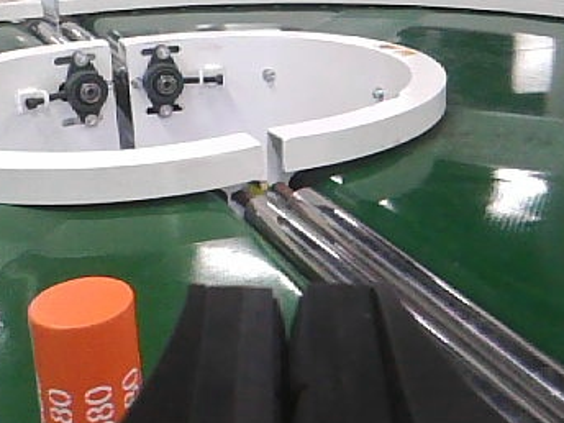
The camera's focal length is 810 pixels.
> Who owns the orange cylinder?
Can't tell from the photo.
> Please report the distance between the lens and the surface at column 248, row 84. Answer in centimeters.
~115.0 centimetres
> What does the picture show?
An orange cylinder with printed markings stands on a green surface near dark gripper fingers, with metal rods and a white curved structure behind it.
> Which one is deeper in the image, the surface at column 54, row 161 or the surface at column 197, row 291?
The surface at column 54, row 161
> Distance of the orange capacitor @ column 89, row 376 from camera < 20 centimetres? (Y/N)
N
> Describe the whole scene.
A glossy green surface holds an orange cylinder at the lower left, beside two dark gripper fingers. Shiny metal rods run diagonally toward the lower right. Behind them is a white curved structure with dark round fittings mounted on it.
